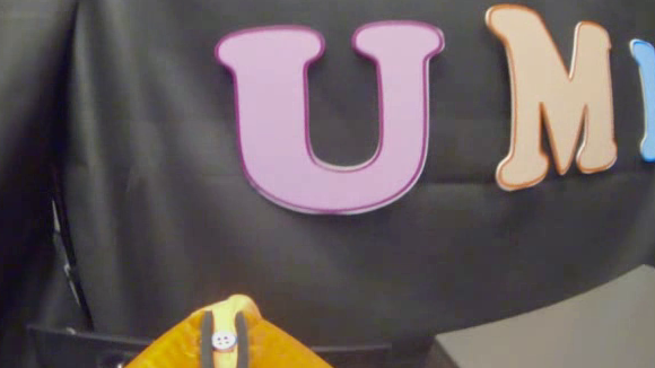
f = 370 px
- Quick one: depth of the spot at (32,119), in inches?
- 12.7 inches
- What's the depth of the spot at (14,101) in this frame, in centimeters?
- 29.0 centimeters
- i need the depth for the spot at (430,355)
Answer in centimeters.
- 32.5 centimeters
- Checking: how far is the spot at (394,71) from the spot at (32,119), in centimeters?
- 47.0 centimeters
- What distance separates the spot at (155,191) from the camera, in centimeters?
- 51.6 centimeters
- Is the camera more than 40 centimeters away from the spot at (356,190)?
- yep
